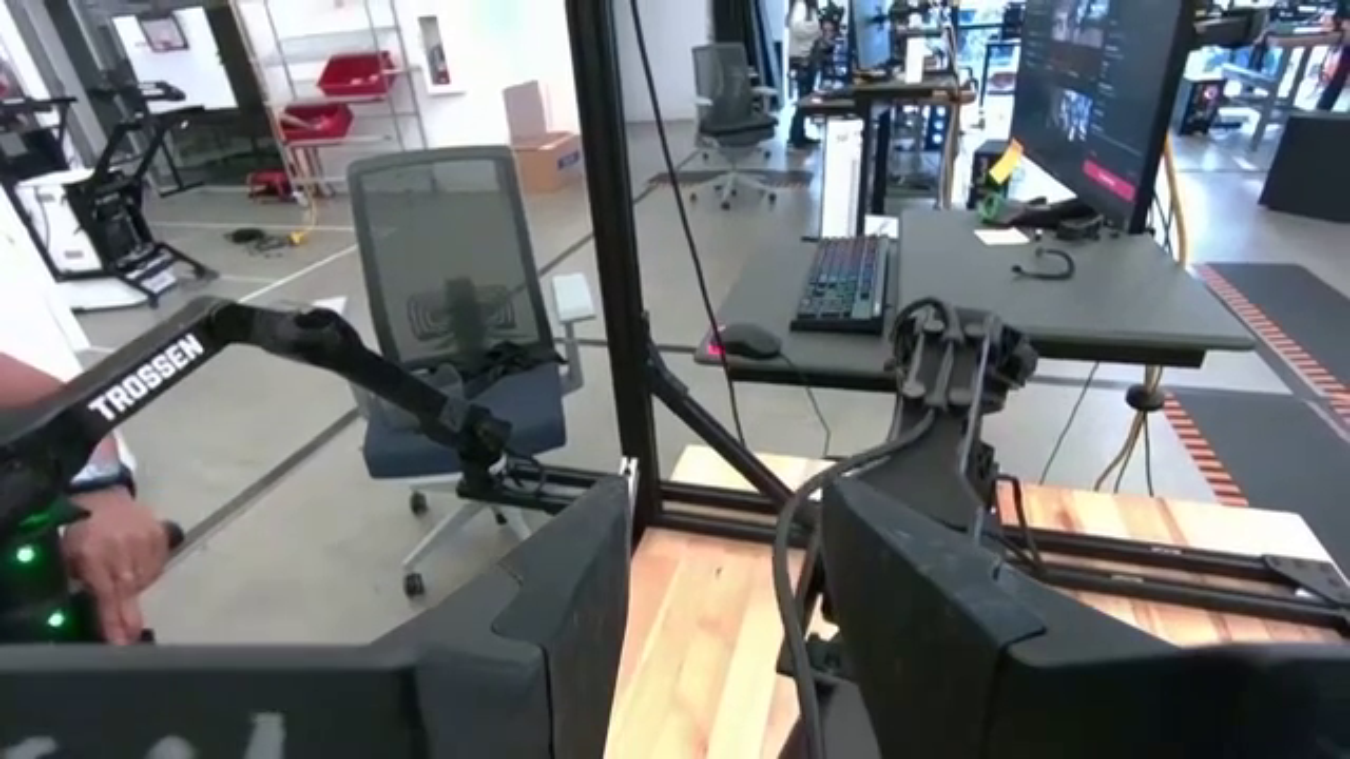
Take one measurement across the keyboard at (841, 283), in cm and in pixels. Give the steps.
Real span ≈ 14.5 cm
Edges: (806, 280), (884, 288)
Apparent span = √((884 - 806)² + (288 - 280)²) = 78 px
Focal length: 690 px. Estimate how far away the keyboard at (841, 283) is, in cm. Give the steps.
Distance from the camera = focal length · real span / apparent span = 690 · 14.5 / 78 = 128.3 cm
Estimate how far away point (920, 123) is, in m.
4.301
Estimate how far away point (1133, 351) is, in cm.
94.5
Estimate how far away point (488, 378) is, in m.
1.893
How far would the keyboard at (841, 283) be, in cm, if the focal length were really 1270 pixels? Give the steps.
Distance from the camera = focal length · real span / apparent span = 1270 · 14.5 / 78 = 236.1 cm
